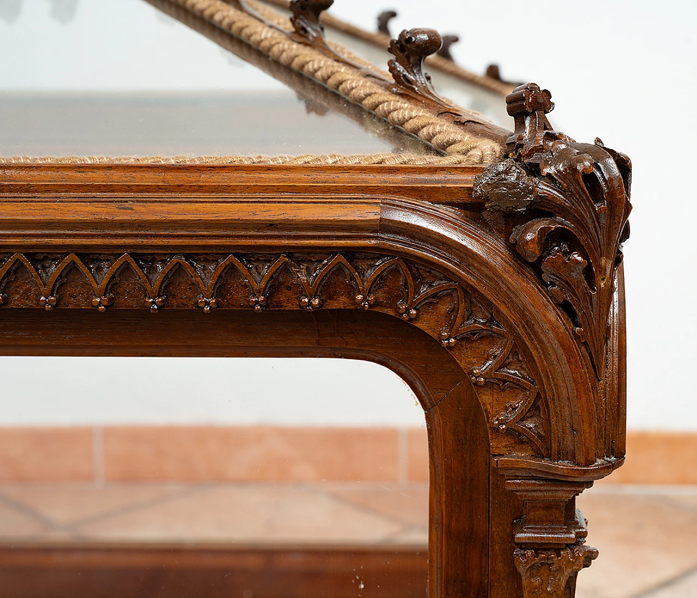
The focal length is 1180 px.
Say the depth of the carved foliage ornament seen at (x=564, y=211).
The camera is 59.5 centimeters from the carved foliage ornament seen at (x=564, y=211).
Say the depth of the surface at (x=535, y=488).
The camera is 63.2 centimeters from the surface at (x=535, y=488).
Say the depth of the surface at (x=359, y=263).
The camera is 61.8 centimeters from the surface at (x=359, y=263).
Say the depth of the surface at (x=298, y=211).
The camera is 60.2 centimeters from the surface at (x=298, y=211).
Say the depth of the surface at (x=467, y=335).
The camera is 62.4 centimeters from the surface at (x=467, y=335).
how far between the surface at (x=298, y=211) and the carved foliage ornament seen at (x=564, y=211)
I'd say 13.4 centimeters.
